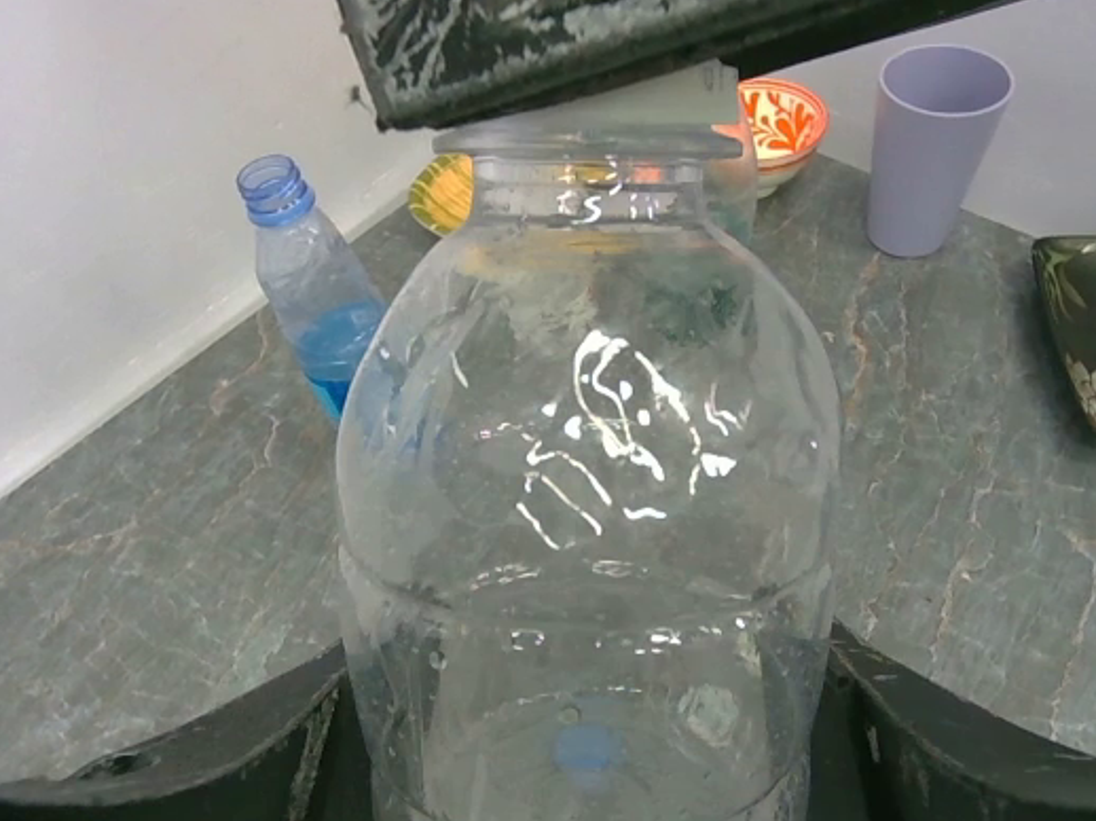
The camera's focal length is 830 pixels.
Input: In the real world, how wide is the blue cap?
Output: 29 millimetres
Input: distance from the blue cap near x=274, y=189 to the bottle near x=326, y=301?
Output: 63 millimetres
